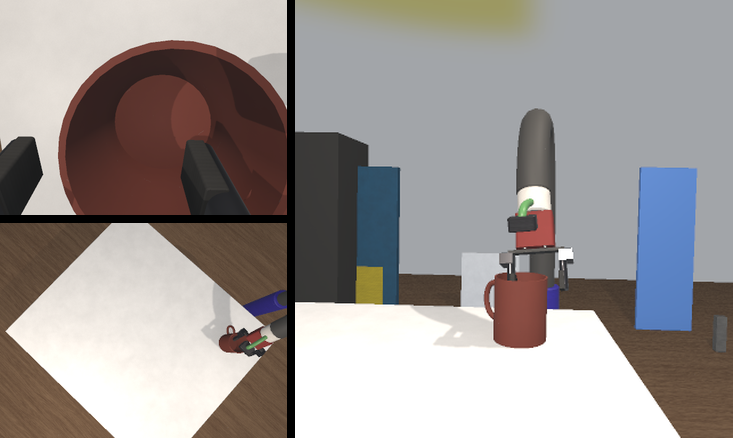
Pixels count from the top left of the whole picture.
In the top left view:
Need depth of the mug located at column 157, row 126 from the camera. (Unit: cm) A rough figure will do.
17

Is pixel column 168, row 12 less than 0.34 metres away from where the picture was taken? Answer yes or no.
yes

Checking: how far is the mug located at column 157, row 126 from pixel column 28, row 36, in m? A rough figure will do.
0.14

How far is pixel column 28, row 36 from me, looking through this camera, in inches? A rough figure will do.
7

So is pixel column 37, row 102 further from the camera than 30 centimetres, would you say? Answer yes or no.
no

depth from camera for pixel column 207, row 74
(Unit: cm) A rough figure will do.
11

